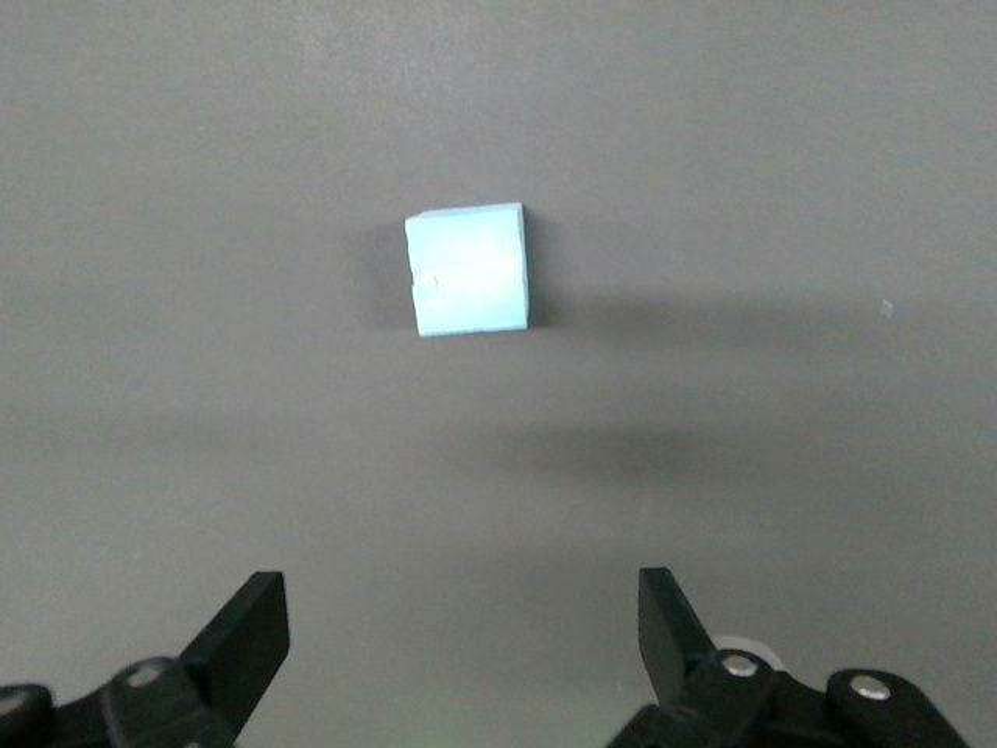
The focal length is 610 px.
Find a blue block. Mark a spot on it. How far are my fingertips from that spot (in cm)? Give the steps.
Where the fingertips would meet: at (465, 609), depth ≈ 16.4 cm
Blue block: at (465, 250), depth ≈ 31.7 cm
Ahead = object depth − fingertip depth = 31.7 − 16.4 = 15.3 cm
Right of the fingertips ≈ -1.0 cm
Down from the fingertips ≈ -13.1 cm
Straight-line distance = √(ahead² + right² + down²) = √(15.3² + (-1.0)² + (-13.1)²) = 20.2 cm
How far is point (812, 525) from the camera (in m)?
0.420
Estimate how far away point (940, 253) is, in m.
0.355
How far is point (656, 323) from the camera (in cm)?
37.9
